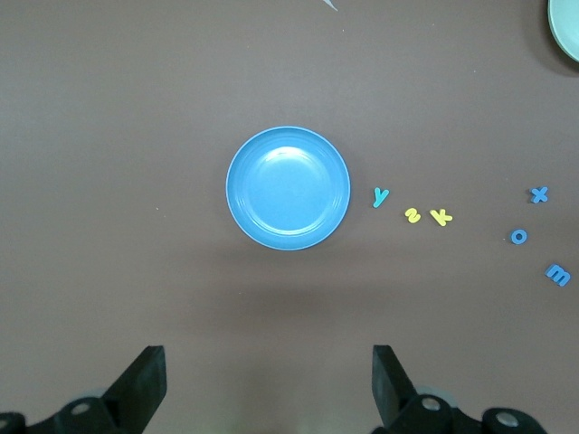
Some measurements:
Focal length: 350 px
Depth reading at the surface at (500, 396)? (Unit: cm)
62.5
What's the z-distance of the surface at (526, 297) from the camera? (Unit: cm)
59.5
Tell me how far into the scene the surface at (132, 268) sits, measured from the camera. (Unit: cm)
61.3
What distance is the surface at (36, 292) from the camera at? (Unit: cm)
62.6
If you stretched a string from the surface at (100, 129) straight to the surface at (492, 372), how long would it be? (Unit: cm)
79.5
